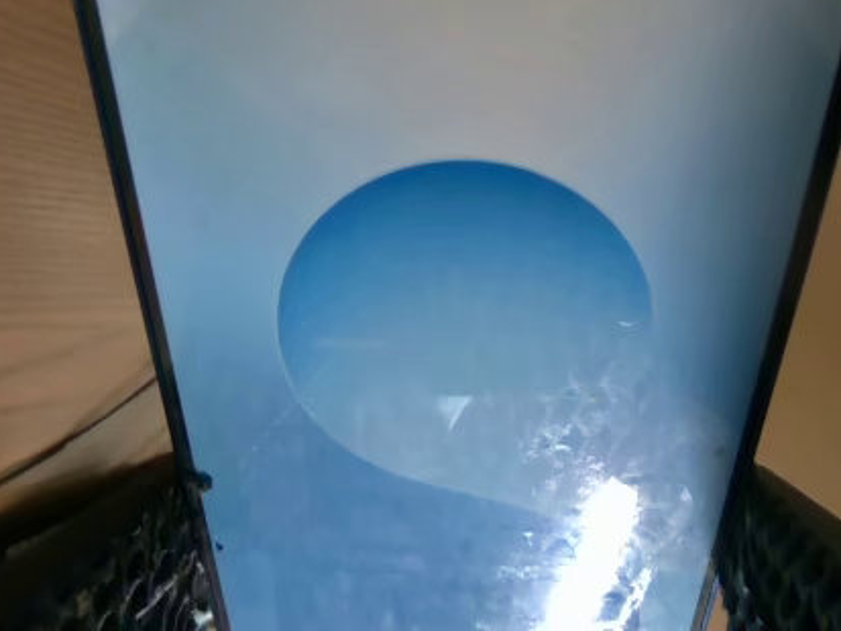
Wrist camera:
Input: Operator question: how far should I jog the arm left/right and up/down to center on the phone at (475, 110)?
A: right 0.2 centimetres, down 5.6 centimetres
B: right 0.2 centimetres, up 5.6 centimetres
Output: B
